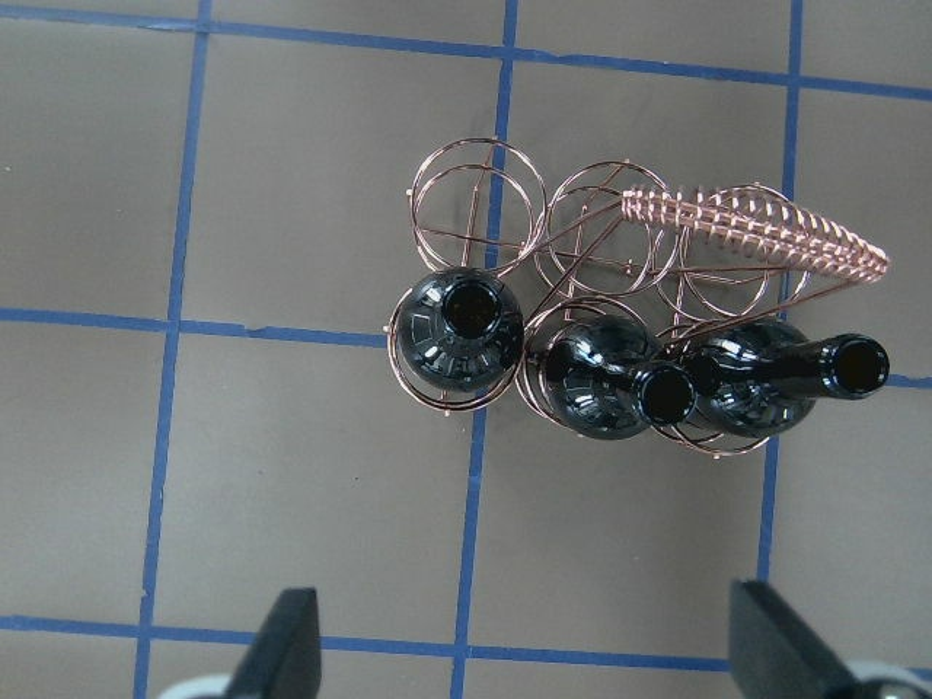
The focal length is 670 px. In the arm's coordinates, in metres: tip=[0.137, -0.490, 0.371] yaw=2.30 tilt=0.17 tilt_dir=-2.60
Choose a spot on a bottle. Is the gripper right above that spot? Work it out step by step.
Bottle: at (759, 374)
Where the gripper would land: (472, 458)
Error right in the image ~ 0.146 m
Error up in the image ~ 0.057 m
Image right, in the arm's axes = (cos(yaw), sin(yaw)) = (cos(2.30), sin(2.30)) = (-0.666, 0.746)
Image up, in the arm's axes = (-sin(yaw), cos(yaw)) = (-0.746, -0.666)
Move = error right * image right + error up * image up = 0.146 * (-0.666, 0.746) + 0.057 * (-0.746, -0.666) = (-0.140, 0.071) m
Target = tip + move = (0.137, -0.490) + (-0.140, 0.071) = (-0.003, -0.419) m
Length of the move = sqrt((-0.140)**2 + 0.071**2) = 0.157 m
Lined up (within 0.02 m)? 0.157 >= 0.02, so no
